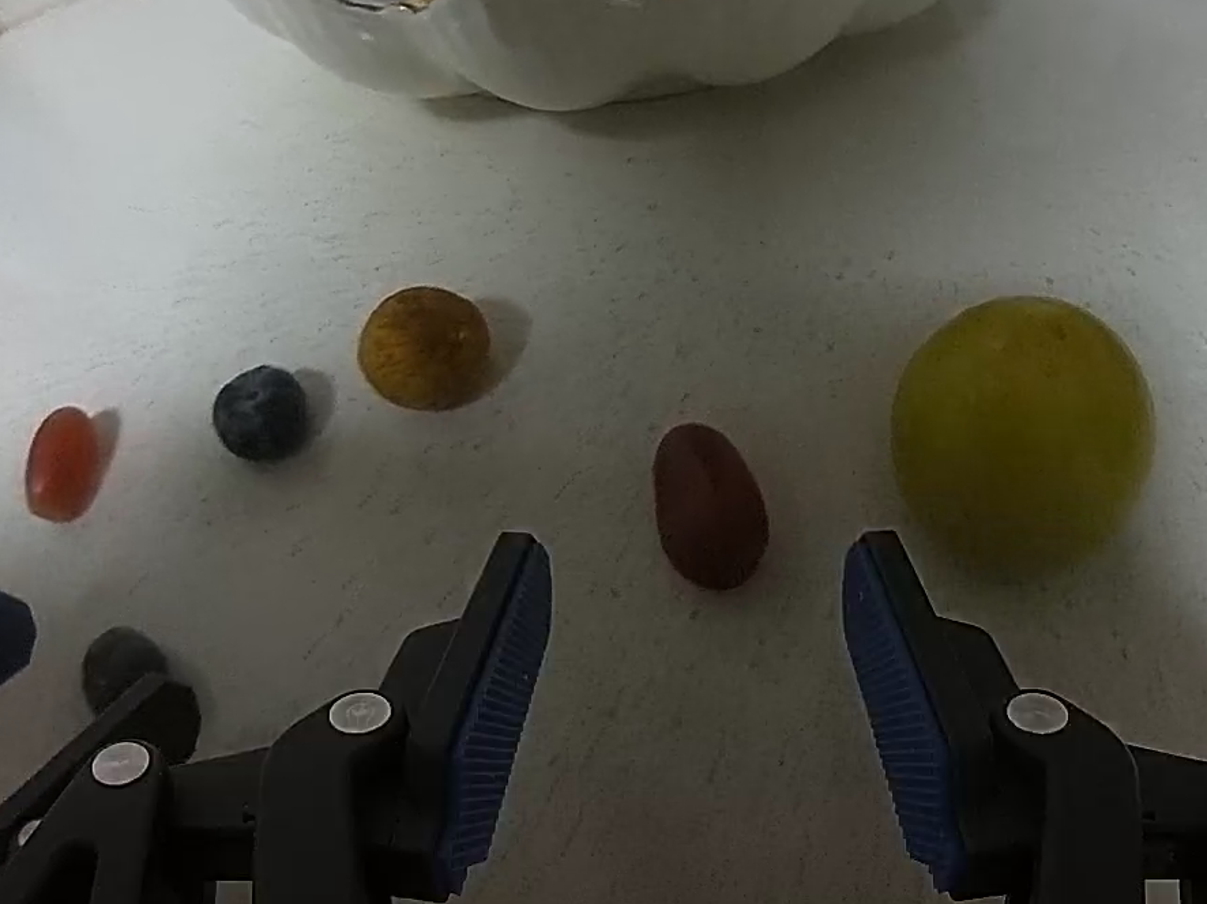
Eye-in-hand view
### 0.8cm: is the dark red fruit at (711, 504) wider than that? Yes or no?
yes

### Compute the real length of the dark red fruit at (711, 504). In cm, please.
3.0

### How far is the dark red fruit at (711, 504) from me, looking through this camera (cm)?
14.4

